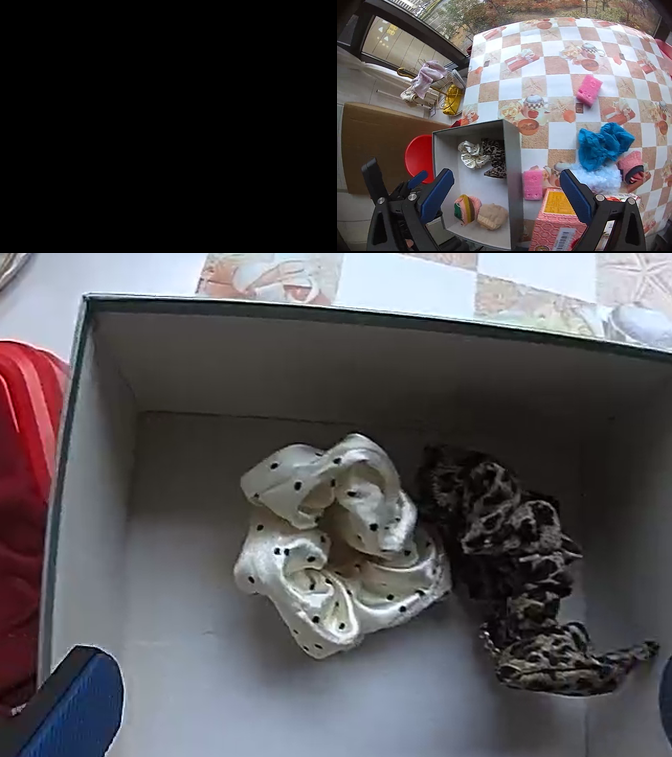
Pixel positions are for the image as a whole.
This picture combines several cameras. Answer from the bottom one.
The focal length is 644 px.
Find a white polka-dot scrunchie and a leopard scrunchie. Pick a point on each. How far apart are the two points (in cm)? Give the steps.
White polka-dot scrunchie: pixel (337, 558), depth ≈ 24.0 cm
Leopard scrunchie: pixel (516, 576), depth ≈ 22.7 cm
Difference across the image ≈ 6.6 cm
Depth difference = 24.0 - 22.7 = 1.3 cm
Distance = √(difference across the image² + depth difference²) = √(6.6² + 1.3²) = 6.7 cm
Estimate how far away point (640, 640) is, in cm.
22.9
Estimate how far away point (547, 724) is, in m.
0.260
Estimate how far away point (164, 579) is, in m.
0.246
